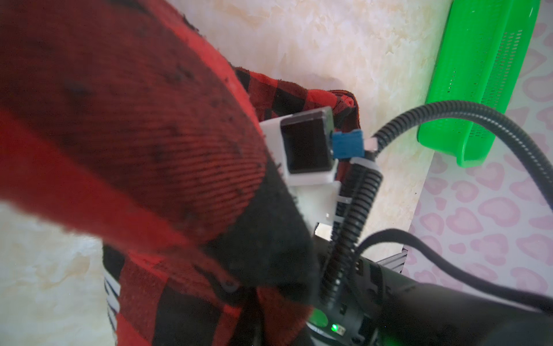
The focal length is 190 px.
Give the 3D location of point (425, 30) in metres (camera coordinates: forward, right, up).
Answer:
(0.385, 0.310, 0.265)

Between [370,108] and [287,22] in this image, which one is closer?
[287,22]

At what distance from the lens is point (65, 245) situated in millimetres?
160

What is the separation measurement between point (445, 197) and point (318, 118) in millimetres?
722

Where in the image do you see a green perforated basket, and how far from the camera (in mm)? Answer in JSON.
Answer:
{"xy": [479, 75], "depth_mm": 368}

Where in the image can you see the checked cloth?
(134, 150)

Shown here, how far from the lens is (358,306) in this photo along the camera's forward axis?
119 millimetres

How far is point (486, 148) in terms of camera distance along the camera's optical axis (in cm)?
51.7

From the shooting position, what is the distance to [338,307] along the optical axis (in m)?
0.119

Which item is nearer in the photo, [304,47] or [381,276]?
[381,276]

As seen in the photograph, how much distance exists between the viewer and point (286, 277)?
2.50 inches

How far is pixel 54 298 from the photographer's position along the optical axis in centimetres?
16.5

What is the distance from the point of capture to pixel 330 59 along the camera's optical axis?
0.268m

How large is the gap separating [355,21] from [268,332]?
0.353 meters

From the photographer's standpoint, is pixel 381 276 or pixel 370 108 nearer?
pixel 381 276

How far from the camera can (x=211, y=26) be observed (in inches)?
7.09

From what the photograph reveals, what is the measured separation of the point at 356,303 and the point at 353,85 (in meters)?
0.289

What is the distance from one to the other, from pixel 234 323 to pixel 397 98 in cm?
45.5

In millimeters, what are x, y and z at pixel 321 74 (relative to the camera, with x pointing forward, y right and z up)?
(266, 71, 126)
